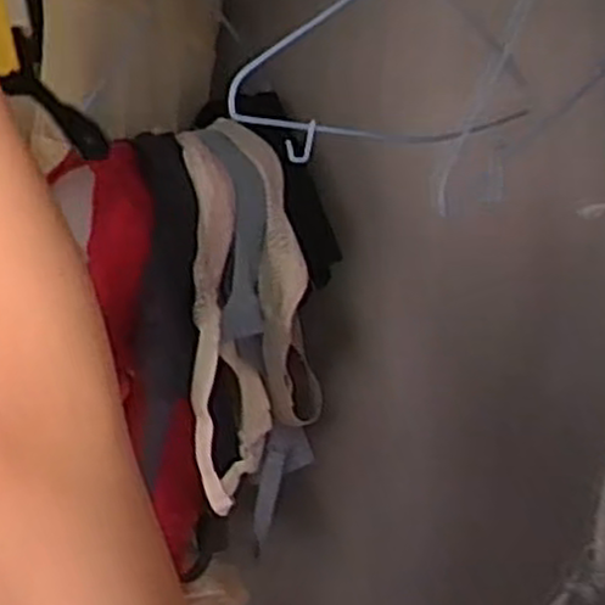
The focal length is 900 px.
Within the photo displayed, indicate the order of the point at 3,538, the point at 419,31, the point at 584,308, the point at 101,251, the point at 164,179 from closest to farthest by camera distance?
the point at 3,538, the point at 101,251, the point at 164,179, the point at 584,308, the point at 419,31

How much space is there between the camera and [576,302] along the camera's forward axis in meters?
0.89

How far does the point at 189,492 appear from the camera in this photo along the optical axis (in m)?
0.64

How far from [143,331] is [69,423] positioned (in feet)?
0.82

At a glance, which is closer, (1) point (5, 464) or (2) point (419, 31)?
(1) point (5, 464)

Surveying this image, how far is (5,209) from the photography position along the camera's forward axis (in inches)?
13.42

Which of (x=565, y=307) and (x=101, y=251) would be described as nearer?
(x=101, y=251)

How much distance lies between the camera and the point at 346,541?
1.02 m

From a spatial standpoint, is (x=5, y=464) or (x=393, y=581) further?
(x=393, y=581)

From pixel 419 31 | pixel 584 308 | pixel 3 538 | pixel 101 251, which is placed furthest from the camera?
pixel 419 31

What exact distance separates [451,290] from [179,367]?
494mm

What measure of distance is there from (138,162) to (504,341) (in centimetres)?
56.0

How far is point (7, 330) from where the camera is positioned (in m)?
0.33

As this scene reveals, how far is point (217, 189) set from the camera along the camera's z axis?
0.66 m

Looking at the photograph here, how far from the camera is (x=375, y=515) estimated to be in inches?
39.39

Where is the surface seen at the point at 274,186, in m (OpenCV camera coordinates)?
(-0.023, -0.096, 0.753)

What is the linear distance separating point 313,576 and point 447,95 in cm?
56.2

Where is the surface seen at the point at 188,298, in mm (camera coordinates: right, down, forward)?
(-77, -2, 612)

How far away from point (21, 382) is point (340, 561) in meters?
0.76

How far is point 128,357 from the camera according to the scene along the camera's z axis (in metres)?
0.57

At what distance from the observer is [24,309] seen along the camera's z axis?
0.33 m

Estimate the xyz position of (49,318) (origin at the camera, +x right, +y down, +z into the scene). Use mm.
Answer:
(-94, 6, 335)
